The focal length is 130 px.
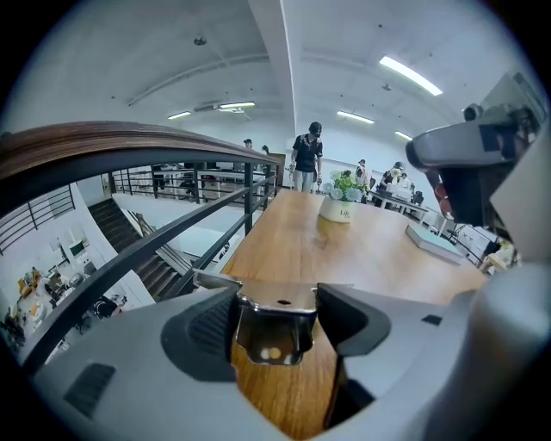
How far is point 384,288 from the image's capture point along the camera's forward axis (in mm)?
167

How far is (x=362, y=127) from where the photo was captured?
139.56 inches

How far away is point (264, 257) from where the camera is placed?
0.733ft

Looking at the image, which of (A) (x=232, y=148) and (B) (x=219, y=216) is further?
(B) (x=219, y=216)

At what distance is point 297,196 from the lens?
71.8 cm

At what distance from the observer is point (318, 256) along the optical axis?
0.243 m

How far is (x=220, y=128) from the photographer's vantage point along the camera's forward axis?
4.002m

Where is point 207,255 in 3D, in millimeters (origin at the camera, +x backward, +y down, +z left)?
(-457, 133, 265)

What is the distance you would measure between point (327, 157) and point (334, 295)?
5.087m

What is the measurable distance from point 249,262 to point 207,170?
8.744 feet

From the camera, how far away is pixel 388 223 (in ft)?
1.654

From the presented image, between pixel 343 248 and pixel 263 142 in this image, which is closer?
pixel 343 248

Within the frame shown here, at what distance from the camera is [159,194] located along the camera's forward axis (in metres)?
2.647

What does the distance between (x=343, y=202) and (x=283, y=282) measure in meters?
0.340

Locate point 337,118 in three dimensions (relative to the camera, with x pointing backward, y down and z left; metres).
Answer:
(-3.586, -3.592, -2.164)

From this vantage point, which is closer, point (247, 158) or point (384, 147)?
point (247, 158)

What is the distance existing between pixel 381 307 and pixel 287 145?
503.2 centimetres

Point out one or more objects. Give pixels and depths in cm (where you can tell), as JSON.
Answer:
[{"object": "shiny bent metal bracket", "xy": [276, 324]}, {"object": "wooden table", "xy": [344, 251], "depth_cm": 26.8}]
